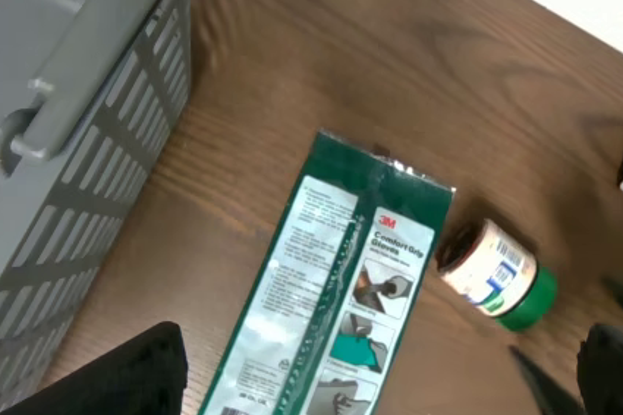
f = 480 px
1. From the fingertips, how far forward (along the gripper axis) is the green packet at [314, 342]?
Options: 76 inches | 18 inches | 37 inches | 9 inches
9 inches
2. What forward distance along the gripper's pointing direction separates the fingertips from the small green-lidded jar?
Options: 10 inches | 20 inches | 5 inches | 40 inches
10 inches
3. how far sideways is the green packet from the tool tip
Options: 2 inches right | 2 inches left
2 inches left
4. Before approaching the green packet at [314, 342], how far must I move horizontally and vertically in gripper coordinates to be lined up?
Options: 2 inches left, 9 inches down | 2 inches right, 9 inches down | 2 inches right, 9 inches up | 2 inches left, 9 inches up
2 inches left, 9 inches down
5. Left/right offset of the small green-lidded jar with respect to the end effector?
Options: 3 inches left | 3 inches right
3 inches right
